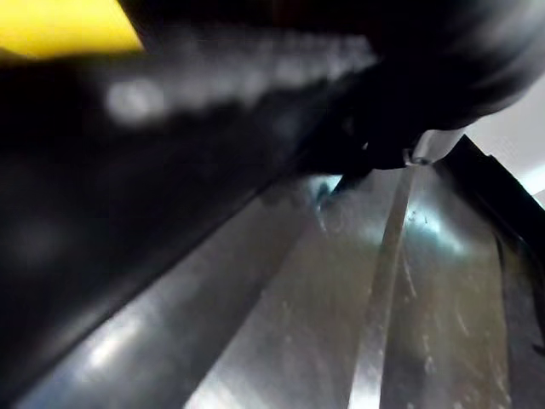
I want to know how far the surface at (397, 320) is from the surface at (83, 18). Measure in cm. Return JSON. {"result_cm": 11}
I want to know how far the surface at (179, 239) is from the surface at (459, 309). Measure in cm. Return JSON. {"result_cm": 11}
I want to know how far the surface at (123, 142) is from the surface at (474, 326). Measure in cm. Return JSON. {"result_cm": 14}
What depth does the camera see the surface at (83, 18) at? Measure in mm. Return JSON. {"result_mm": 51}
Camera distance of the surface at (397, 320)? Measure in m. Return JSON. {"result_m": 0.08}
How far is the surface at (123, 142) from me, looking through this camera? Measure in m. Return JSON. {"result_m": 0.07}
